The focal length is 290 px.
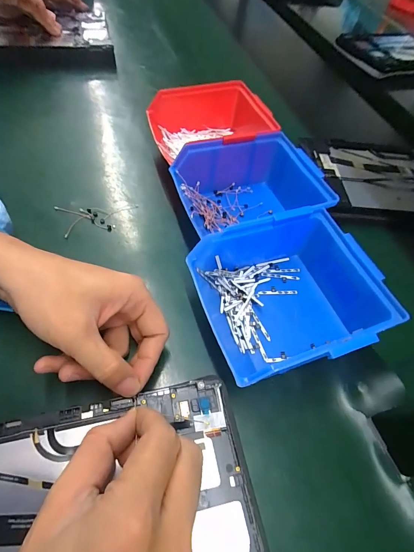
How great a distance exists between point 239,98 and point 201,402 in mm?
385

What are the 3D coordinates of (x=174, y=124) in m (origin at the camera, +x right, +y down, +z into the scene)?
(-0.047, -0.217, 0.426)

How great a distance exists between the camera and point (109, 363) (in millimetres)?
187

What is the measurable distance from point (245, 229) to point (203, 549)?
0.729 ft

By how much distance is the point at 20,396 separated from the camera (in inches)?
9.24

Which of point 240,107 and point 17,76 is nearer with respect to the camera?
point 240,107

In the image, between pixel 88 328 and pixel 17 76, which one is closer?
pixel 88 328

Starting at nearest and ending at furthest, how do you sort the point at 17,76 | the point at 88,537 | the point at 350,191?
the point at 88,537 < the point at 350,191 < the point at 17,76

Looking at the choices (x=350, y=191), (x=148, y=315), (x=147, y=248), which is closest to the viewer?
(x=148, y=315)

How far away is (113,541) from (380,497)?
199 mm

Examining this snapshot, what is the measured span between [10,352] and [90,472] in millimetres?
146

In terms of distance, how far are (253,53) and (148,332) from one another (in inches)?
30.23

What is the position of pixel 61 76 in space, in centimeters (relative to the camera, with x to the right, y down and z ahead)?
(-25.4, -34.6, 51.0)

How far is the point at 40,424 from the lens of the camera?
18.9 centimetres

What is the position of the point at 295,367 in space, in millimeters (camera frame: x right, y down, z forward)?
(78, 81, 261)

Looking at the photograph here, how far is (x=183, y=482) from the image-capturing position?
0.468 feet

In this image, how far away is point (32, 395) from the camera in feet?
0.774

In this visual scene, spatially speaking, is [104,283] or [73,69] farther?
[73,69]

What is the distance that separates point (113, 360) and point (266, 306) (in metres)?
0.156

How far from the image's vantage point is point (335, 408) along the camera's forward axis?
0.804 ft

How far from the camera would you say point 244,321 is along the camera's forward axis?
27.4 centimetres

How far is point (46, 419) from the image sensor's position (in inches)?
7.50

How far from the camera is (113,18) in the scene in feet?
2.299
